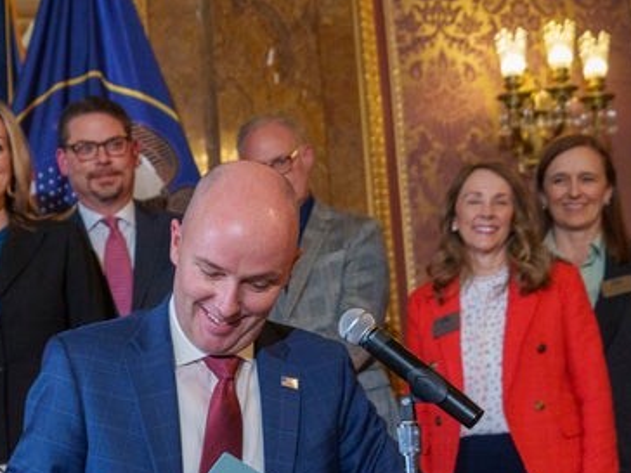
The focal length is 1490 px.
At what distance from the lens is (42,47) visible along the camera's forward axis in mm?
5389

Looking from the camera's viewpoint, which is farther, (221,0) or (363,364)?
(221,0)

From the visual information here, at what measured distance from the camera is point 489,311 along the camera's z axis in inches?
165

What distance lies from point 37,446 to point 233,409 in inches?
13.3

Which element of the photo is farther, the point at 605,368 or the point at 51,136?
the point at 51,136

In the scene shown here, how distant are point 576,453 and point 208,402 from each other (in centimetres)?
174

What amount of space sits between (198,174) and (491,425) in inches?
65.9

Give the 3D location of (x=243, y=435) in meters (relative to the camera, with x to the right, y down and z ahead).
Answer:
(-0.12, 0.34, 2.53)

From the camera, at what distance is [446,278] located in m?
4.26

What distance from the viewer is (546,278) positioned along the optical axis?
4.13 metres

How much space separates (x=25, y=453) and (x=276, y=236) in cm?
53

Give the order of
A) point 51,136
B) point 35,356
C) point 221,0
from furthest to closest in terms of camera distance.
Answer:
point 221,0 → point 51,136 → point 35,356

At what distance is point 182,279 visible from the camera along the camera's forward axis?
2398 millimetres

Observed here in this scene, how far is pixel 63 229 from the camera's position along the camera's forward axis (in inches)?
158

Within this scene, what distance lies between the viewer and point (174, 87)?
599cm

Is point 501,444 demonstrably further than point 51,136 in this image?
No

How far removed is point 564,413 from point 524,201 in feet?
2.03

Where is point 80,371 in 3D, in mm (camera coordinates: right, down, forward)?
(-387, 223, 2447)

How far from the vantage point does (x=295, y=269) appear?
14.4 feet

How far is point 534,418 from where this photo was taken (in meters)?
3.99

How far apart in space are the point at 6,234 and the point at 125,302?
1.34 ft

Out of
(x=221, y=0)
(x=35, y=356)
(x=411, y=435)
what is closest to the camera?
(x=411, y=435)

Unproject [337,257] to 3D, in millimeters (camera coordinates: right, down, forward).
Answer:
(64, 61, 4398)
